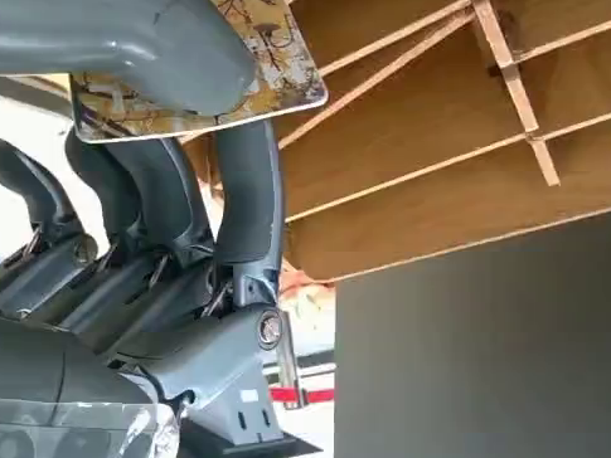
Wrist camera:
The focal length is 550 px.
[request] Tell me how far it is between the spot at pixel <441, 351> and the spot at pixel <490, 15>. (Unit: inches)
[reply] 6.7 in.
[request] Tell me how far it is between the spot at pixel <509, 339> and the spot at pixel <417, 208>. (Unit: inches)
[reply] 3.8 in.
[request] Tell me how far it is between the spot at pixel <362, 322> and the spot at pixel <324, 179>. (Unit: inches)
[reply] 5.1 in.
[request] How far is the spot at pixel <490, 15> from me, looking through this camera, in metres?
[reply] 0.138 m.
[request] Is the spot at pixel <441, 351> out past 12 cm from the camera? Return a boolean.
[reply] True
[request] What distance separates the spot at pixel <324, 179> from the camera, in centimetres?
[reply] 18.8 cm.
